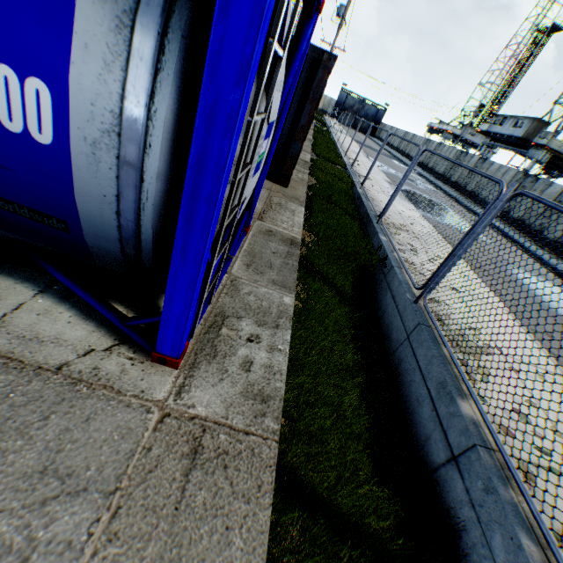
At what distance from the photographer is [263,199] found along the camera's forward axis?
6328 millimetres

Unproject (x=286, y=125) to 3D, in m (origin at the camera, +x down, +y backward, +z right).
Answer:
(-3.82, -6.89, 0.12)

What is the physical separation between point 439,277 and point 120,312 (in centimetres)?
446

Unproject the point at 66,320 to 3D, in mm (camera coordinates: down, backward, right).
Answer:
(325, -2338, -1786)

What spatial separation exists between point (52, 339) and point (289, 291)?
2535mm

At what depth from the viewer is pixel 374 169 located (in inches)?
714

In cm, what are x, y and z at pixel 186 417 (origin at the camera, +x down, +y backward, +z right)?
(100, -208, -70)

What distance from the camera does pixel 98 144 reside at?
147 cm

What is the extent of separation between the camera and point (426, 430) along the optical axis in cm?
356

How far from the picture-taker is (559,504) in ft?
8.77

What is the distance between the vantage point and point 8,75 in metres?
1.34

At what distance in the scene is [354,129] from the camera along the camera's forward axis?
6481cm

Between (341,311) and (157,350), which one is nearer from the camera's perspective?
(157,350)

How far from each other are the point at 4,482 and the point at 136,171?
5.88 ft

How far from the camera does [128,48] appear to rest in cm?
128

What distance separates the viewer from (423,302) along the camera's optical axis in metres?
4.69

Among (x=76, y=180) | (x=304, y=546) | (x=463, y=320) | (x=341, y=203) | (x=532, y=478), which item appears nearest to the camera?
(x=76, y=180)

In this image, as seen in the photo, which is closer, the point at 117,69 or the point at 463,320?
the point at 117,69

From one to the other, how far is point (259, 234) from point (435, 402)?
3.56 m

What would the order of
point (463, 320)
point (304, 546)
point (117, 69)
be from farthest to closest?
point (463, 320) → point (304, 546) → point (117, 69)

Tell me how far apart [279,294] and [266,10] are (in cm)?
288

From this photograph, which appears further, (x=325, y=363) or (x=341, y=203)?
(x=341, y=203)

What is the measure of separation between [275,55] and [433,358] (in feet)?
12.8
